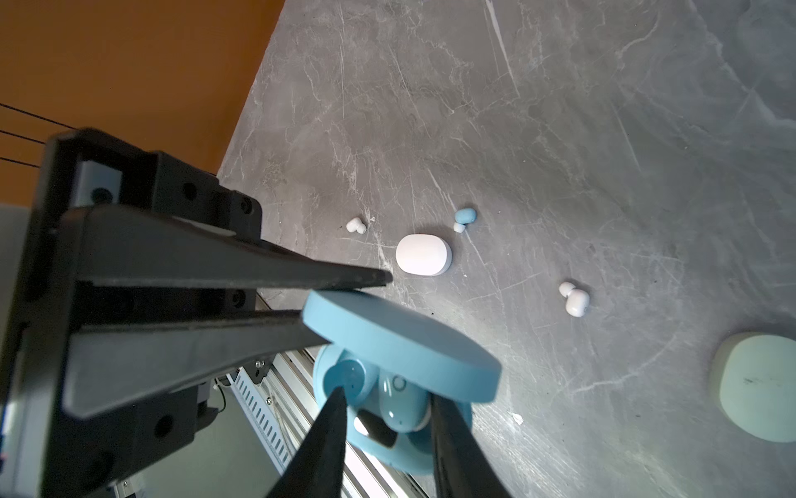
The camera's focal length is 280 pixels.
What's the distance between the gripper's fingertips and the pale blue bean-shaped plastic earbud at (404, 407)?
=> Around 1.3 cm
